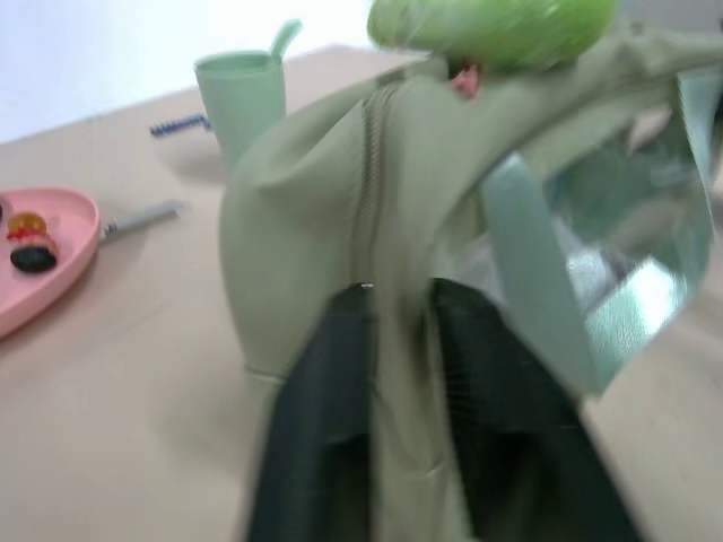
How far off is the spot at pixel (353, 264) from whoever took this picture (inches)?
4.6 in, roughly.
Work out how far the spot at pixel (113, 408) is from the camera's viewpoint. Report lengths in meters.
It's 0.227 m away.
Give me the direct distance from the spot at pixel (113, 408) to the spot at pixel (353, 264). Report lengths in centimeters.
That's roughly 18.2 cm.
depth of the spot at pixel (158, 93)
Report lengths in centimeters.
I'd say 62.6 cm.
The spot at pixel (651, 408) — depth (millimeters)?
220 mm from the camera.
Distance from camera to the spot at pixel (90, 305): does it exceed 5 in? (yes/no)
Yes
